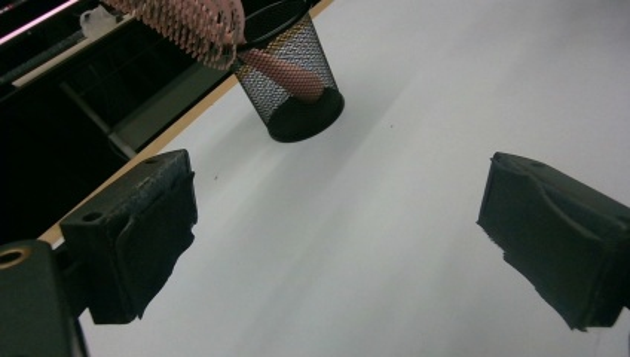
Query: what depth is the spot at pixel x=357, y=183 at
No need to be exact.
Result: about 0.24 meters
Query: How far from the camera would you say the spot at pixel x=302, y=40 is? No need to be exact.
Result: about 0.26 meters
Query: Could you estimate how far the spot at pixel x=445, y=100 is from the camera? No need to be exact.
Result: about 0.27 meters
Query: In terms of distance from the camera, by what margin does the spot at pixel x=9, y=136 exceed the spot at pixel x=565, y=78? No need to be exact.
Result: about 1.07 meters
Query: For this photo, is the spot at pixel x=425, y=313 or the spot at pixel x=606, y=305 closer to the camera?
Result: the spot at pixel x=606, y=305
